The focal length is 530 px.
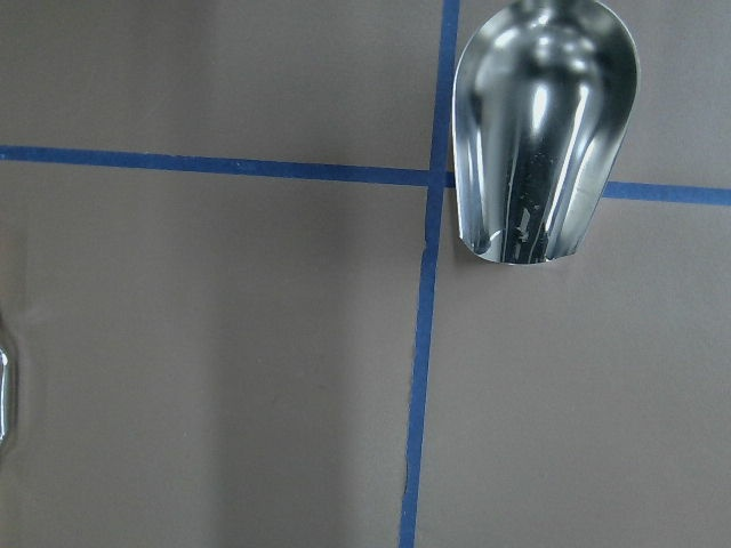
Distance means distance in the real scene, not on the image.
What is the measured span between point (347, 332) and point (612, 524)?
0.21m

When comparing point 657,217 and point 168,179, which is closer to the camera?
point 657,217

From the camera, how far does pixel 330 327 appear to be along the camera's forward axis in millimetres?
340

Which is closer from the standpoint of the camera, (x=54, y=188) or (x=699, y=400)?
(x=699, y=400)

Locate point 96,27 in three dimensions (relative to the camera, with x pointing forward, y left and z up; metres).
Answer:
(0.342, 0.176, 0.159)

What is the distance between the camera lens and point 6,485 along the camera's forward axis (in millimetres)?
364

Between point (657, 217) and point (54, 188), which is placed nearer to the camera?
point (657, 217)

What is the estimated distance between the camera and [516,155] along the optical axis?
0.30 m

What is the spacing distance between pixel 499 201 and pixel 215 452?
0.800ft

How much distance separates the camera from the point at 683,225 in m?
0.32

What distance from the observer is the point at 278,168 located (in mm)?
337

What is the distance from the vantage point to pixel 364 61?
1.080 ft

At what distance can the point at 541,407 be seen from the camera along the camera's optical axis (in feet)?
1.09

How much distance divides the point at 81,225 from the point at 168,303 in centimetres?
7.8

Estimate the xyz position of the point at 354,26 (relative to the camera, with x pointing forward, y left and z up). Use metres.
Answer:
(0.329, 0.008, 0.153)

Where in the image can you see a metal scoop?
(543, 127)

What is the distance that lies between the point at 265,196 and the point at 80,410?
7.57 inches

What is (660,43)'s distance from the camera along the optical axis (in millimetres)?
315
